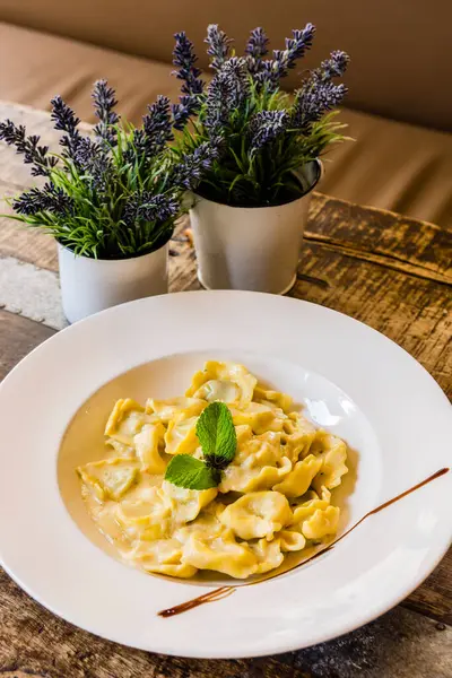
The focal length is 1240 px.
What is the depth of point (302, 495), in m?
0.777
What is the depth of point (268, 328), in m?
0.858
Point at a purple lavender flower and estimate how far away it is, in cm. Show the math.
Position in the image: (320, 92)
Edge pixels: (297, 128), (344, 52)
Size in the image = sqrt((344 - 297)^2 + (128 - 52)^2) = 89 px
Physical size ≈ 6.1 cm
Distance = focal length * physical size / size in the image = 1240 * 6.1 / 89 = 85.0 cm
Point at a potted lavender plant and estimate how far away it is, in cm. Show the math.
Position in the image: (257, 155)
Edge pixels: (248, 288), (261, 28)
Size in the image = sqrt((261 - 248)^2 + (288 - 28)^2) = 260 px
Physical size ≈ 18.6 cm
Distance = focal length * physical size / size in the image = 1240 * 18.6 / 260 = 88.7 cm
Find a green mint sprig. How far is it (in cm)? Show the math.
Position in the image: (211, 451)
Edge pixels: (185, 487), (228, 408)
Size in the image = sqrt((228 - 185)^2 + (487 - 408)^2) = 90 px
Physical size ≈ 5.5 cm
Distance = focal length * physical size / size in the image = 1240 * 5.5 / 90 = 75.8 cm
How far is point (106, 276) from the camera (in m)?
0.862
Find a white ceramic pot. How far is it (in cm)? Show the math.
Position in the image: (251, 241)
Edge pixels: (198, 270), (321, 173)
Size in the image = sqrt((321 - 198)^2 + (270 - 173)^2) = 157 px
Physical size ≈ 11.4 cm
Distance = focal length * physical size / size in the image = 1240 * 11.4 / 157 = 90.0 cm
